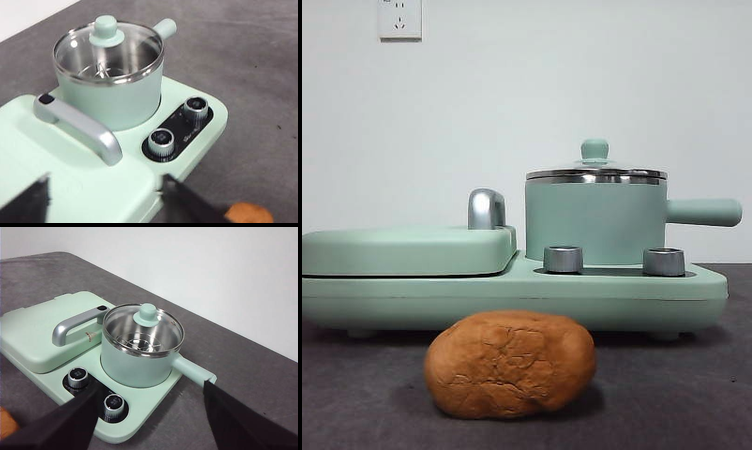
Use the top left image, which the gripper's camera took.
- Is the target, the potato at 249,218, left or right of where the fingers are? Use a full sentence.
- Aligning the TCP with the potato at 249,218 requires a shift to the right.
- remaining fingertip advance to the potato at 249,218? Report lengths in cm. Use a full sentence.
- In the pointing direction, the distance still to close between the jaws and the potato at 249,218 is 20.3 cm.
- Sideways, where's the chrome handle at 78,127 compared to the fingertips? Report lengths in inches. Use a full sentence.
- To be in line with the chrome handle at 78,127, the fingertips should slide 1.3 in to the left.
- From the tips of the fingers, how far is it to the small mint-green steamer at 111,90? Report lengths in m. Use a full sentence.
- The Euclidean distance from the gripper fingertips to the small mint-green steamer at 111,90 is 0.288 m.
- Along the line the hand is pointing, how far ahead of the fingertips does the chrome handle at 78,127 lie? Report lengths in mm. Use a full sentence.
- Moving straight along its axis, the tool tip reaches the level of the chrome handle at 78,127 after 239 mm.
